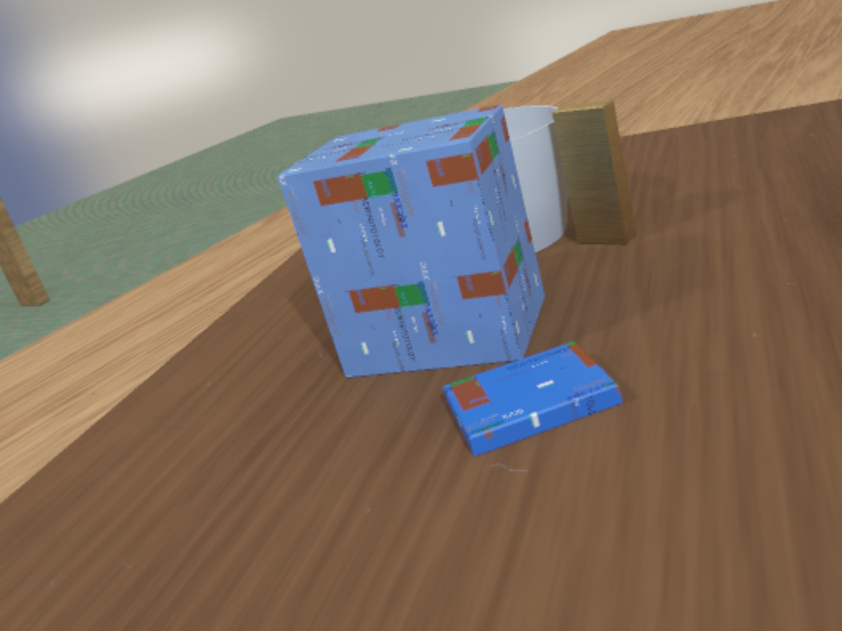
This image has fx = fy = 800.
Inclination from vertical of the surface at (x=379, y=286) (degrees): 0
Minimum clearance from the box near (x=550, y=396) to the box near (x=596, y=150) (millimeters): 126
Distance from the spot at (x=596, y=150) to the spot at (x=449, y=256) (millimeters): 136
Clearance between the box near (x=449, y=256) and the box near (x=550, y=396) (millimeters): 14
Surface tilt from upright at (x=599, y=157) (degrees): 0
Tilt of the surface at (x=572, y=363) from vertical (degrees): 90
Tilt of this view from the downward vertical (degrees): 68
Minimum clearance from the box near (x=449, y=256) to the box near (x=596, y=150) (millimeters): 68
